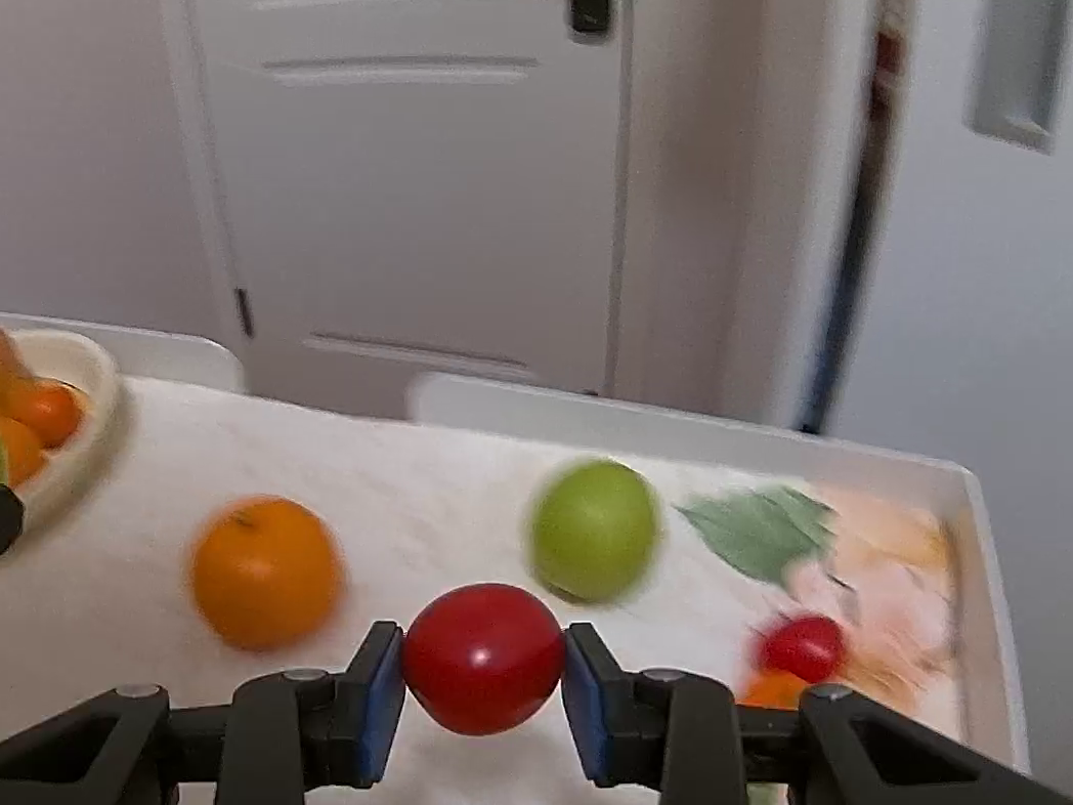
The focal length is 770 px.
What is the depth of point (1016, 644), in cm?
44.7
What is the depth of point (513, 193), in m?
1.185
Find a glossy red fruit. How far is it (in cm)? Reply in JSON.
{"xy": [483, 661], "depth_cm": 12.7}
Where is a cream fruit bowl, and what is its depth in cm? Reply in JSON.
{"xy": [89, 435], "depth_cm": 34.8}
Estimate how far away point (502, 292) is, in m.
1.313
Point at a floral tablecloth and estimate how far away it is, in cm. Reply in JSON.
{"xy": [427, 497], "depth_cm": 35.2}
